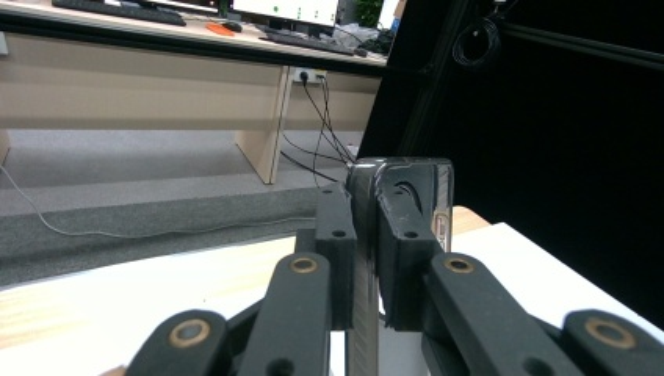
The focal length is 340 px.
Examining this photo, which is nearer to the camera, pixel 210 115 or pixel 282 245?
pixel 282 245

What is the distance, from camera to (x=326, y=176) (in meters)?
2.164

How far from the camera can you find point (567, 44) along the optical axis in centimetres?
104.5

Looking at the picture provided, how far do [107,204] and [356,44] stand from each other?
4.942 feet

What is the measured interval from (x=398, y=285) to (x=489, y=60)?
1365 millimetres

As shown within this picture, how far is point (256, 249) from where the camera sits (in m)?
0.506

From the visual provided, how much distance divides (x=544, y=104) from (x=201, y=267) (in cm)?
118.2

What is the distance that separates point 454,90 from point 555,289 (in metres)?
1.046

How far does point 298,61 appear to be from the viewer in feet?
3.952

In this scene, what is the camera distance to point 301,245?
8.7 centimetres

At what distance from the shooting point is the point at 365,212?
10.7 centimetres

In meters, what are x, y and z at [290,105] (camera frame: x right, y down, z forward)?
(-0.209, -0.417, 1.719)

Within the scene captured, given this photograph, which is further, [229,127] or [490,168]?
[229,127]

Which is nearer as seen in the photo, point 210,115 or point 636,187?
point 636,187

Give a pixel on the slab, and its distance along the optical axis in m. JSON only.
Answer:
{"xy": [415, 180], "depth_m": 0.117}

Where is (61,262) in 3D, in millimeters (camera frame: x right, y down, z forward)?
(-960, 263, 1198)

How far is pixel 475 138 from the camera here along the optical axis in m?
1.351

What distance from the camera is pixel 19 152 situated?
1.707 metres
